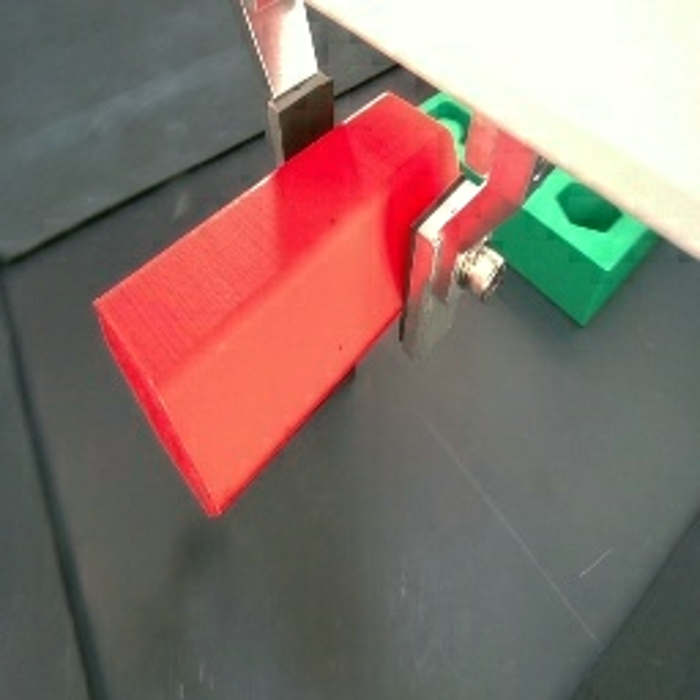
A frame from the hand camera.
Camera distance of the spot at pixel column 296, row 176? Tell me briefly.
Around 11.6 cm.
Camera distance of the spot at pixel column 611, row 594? Tell me briefly.
Around 26.2 cm.
Camera distance of the spot at pixel column 168, row 537? Tell me briefly.
Around 28.7 cm.
Camera distance of the spot at pixel column 518, row 550? Tell me briefly.
Around 27.6 cm.
Camera distance of the spot at pixel column 241, row 354? Tell me briefly.
Around 9.2 cm.
